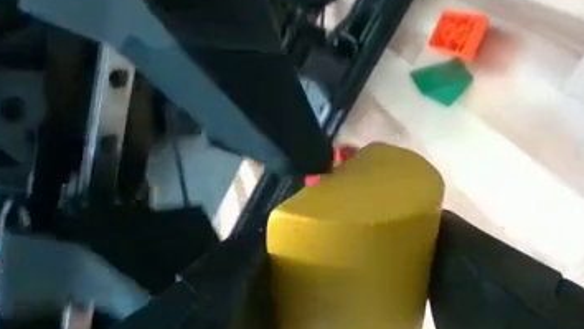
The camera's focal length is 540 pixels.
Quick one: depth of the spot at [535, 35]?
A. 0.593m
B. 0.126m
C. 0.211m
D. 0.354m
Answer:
D
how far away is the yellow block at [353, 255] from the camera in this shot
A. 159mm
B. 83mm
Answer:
B
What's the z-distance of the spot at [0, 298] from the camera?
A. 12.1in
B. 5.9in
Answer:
B
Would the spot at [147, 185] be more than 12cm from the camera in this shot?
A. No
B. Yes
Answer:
B
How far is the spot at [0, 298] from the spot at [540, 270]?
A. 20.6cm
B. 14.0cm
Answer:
B
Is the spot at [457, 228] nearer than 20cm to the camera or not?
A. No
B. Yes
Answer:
B
